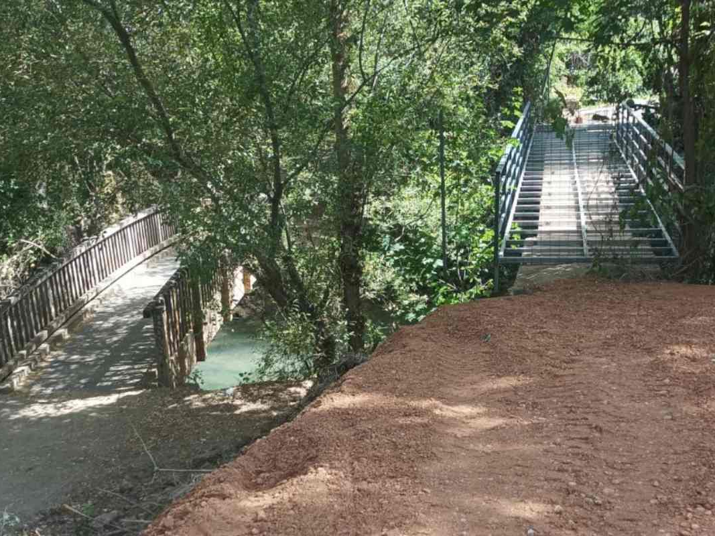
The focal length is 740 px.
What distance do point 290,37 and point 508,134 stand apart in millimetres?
10031

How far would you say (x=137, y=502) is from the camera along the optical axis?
6.12 metres

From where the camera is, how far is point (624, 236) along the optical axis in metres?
8.56

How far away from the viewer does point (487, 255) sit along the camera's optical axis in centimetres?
950

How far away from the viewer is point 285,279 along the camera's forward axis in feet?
33.1

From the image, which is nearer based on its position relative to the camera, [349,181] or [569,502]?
[569,502]

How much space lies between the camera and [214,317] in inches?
570

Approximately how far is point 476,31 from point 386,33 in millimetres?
1267

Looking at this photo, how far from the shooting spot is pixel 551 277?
333 inches

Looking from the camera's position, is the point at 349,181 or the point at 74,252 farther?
the point at 74,252

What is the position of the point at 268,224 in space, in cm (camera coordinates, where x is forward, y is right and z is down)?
(865, -104, -50)

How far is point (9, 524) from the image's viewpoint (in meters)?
5.97

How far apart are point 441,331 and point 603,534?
10.5ft

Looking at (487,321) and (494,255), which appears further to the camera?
(494,255)

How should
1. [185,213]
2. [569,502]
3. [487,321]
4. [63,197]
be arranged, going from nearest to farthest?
[569,502] → [487,321] → [185,213] → [63,197]

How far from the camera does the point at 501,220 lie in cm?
900

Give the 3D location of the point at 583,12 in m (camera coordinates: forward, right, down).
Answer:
(8.74, 2.69, -3.05)

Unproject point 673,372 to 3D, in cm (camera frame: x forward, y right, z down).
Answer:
(485, 210, 70)

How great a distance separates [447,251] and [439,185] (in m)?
0.95

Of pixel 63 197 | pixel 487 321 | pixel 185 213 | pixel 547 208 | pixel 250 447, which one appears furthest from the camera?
pixel 63 197

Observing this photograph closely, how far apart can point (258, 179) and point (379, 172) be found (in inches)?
64.0

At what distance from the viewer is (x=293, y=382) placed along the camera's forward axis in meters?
9.94

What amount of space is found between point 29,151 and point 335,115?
11.7 feet
